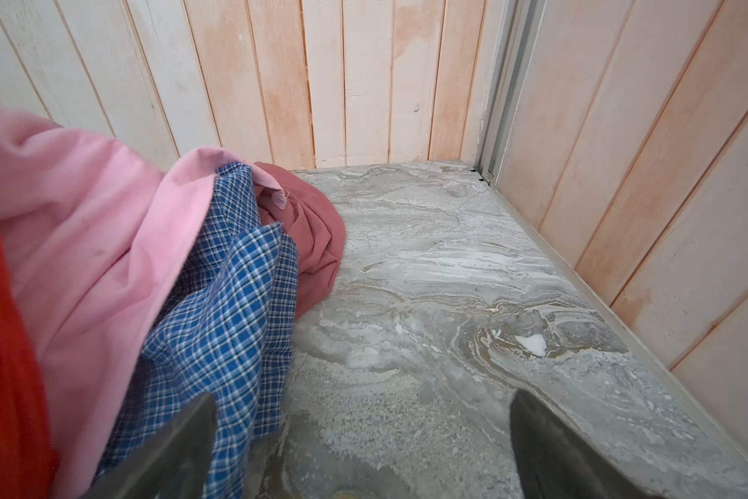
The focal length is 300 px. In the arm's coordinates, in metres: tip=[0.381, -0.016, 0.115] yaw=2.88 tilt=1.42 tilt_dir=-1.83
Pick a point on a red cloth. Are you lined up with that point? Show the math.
Red cloth: pixel (15, 480)
Where the gripper would land if it went straight down: below the picture
Gap right in the picture: about -0.121 m
Gap up in the picture: about -0.008 m (as if seen from straight overhead; perspective puts the point's pixel above the landing spot)
Picture right, in the arm's axes = (cos(yaw), sin(yaw)) = (cos(2.88), sin(2.88)) = (-0.966, 0.259)
Picture up, in the arm's axes = (-sin(yaw), cos(yaw)) = (-0.259, -0.966)
Move = gap right * picture right + gap up * picture up = -0.121 * (-0.966, 0.259) + (-0.008) * (-0.259, -0.966) = (0.119, -0.024) m
Goal = tip + move = (0.381, -0.016) + (0.119, -0.024) = (0.500, -0.040) m
Distance to move = sqrt(0.119^2 + (-0.024)^2) = 0.121 m
Lined up (within 0.02 m)? 0.121 >= 0.02, so no
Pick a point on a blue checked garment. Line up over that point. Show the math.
Blue checked garment: pixel (216, 347)
Where the gripper would land if it went straight down: below the picture
Gap right in the picture: about -0.061 m
Gap up in the picture: about 0.031 m
Picture right, in the arm's axes = (cos(yaw), sin(yaw)) = (cos(2.88), sin(2.88)) = (-0.966, 0.259)
Picture up, in the arm's axes = (-sin(yaw), cos(yaw)) = (-0.259, -0.966)
Move = gap right * picture right + gap up * picture up = -0.061 * (-0.966, 0.259) + 0.031 * (-0.259, -0.966) = (0.051, -0.046) m
Goal = tip + move = (0.381, -0.016) + (0.051, -0.046) = (0.432, -0.062) m
Distance to move = sqrt(0.051^2 + (-0.046)^2) = 0.069 m
Lined up before moving (within 0.02 m)? 0.069 >= 0.02, so no
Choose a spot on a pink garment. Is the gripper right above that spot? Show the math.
Pink garment: pixel (99, 221)
Where the gripper would land if it went straight down: below the picture
Gap right in the picture: about -0.158 m
Gap up in the picture: about 0.108 m
Picture right, in the arm's axes = (cos(yaw), sin(yaw)) = (cos(2.88), sin(2.88)) = (-0.966, 0.259)
Picture up, in the arm's axes = (-sin(yaw), cos(yaw)) = (-0.259, -0.966)
Move = gap right * picture right + gap up * picture up = -0.158 * (-0.966, 0.259) + 0.108 * (-0.259, -0.966) = (0.125, -0.145) m
Goal = tip + move = (0.381, -0.016) + (0.125, -0.145) = (0.506, -0.161) m
Distance to move = sqrt(0.125^2 + (-0.145)^2) = 0.191 m
Lined up (within 0.02 m)? 0.191 >= 0.02, so no
